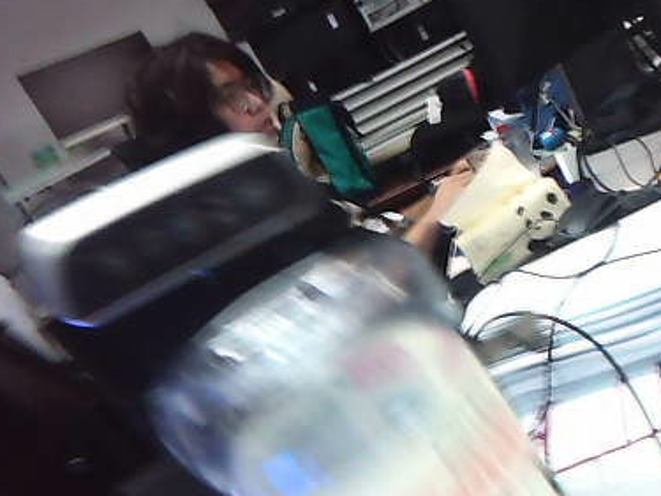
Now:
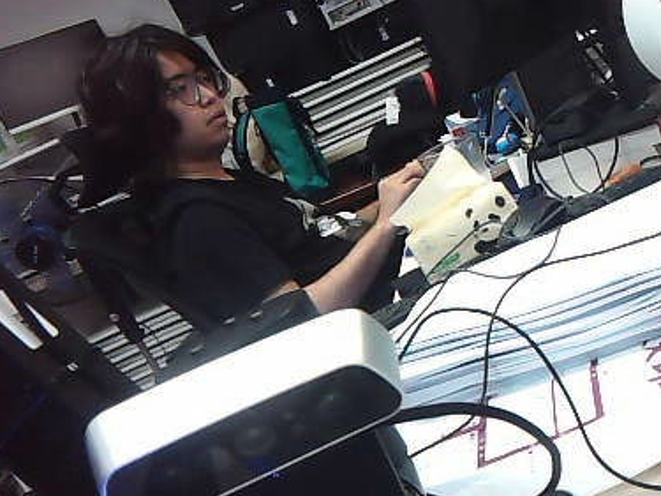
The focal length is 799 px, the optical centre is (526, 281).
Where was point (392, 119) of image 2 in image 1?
[434, 118]
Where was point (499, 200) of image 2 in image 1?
[551, 196]
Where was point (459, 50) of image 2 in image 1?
[505, 45]
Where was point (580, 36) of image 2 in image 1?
[627, 24]
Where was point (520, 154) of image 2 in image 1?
[568, 148]
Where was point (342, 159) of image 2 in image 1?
[386, 160]
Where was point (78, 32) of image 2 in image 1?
[125, 45]
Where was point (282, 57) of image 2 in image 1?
[324, 61]
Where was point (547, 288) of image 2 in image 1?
[609, 288]
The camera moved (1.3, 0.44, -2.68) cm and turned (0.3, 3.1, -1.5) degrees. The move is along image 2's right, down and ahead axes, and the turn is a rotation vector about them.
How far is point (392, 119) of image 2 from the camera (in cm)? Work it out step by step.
Match in image 1: (434, 118)
Lens distortion: small
Corrected for the turn = (434, 118) rotated by (-0.3, -3.1, 1.5) degrees = (394, 118)
Parallax in x = 394 - 392 = 2 px, too small to triangulate
Depth ≈ 262.1 cm
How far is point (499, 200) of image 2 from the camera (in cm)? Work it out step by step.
Match in image 1: (551, 196)
Lens distortion: small
Corrected for the turn = (551, 196) rotated by (-0.3, -3.1, 1.5) degrees = (510, 200)
Parallax in x = 510 - 499 = 11 px
Pixels from centre = 510 - 526 = -16 px
Depth = (focal length · move right - pixels from centre · move ahead) / parallax = (799 · 1.3 - (-16) · (-2.68)) / 11 = (1038.7 - 42.88) / 11 = 995.82 / 11 = 90.5 cm
